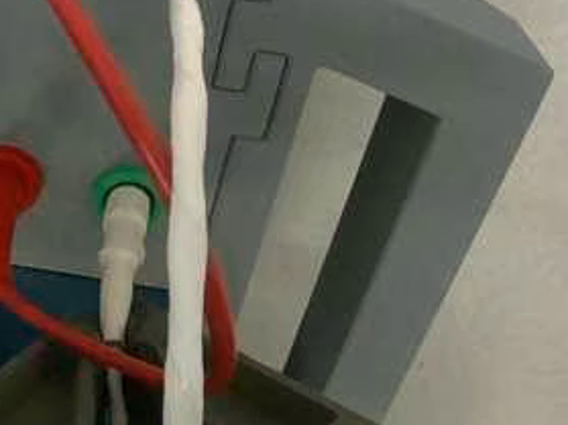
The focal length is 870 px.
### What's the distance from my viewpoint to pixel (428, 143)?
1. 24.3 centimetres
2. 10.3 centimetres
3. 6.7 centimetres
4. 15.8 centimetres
4

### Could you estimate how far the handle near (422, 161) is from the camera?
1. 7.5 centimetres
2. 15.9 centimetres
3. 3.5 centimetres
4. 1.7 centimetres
2

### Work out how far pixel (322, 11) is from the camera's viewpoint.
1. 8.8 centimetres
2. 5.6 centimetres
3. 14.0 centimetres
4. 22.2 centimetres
3

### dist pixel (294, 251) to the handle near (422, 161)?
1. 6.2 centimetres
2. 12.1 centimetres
2

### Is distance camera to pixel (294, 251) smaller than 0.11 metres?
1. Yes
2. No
2

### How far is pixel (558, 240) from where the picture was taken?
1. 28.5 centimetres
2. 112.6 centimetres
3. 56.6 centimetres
1

